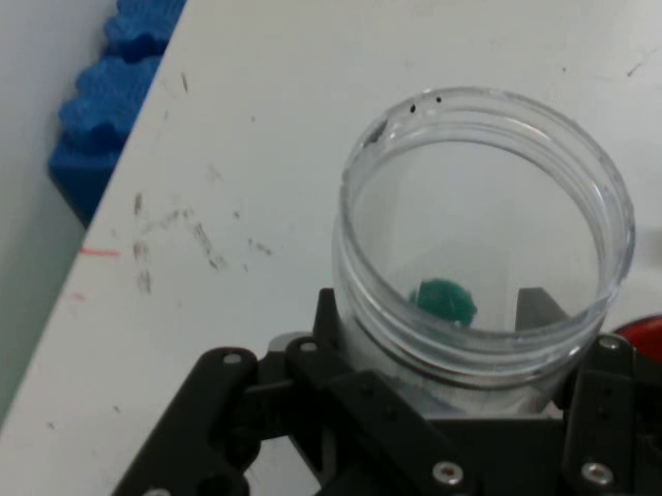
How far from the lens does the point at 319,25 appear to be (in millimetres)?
642

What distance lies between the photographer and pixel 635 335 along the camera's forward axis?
0.356 m

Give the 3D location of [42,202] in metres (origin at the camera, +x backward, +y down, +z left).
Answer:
(-0.683, -0.049, 0.312)

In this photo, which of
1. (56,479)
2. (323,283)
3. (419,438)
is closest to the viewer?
(419,438)

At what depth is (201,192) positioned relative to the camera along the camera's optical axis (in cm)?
52.5

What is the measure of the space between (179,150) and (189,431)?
0.470m

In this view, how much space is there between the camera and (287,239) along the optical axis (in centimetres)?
48.8

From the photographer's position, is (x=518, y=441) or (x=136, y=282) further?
(x=136, y=282)

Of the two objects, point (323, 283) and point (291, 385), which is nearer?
point (291, 385)

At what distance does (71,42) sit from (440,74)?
0.420 m

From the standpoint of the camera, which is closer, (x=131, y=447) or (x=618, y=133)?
(x=131, y=447)

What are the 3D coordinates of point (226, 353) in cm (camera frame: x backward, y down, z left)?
(-14.4, 2.5, 2.4)

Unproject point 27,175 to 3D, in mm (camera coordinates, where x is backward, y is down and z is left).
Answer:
(-651, -74, 313)

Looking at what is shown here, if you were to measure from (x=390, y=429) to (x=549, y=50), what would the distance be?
56.1 cm

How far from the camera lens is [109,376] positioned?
0.434m

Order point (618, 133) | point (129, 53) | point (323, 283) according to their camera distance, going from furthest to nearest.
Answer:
point (129, 53), point (618, 133), point (323, 283)

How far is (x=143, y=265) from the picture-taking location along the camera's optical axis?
48.7cm

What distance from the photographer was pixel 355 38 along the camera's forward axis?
623 mm

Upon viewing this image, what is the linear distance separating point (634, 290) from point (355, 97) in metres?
0.287

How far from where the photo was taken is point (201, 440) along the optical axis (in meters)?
0.112

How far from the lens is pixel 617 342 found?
5.96 inches

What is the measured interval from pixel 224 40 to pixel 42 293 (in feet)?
1.104

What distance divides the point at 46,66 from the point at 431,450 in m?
0.687
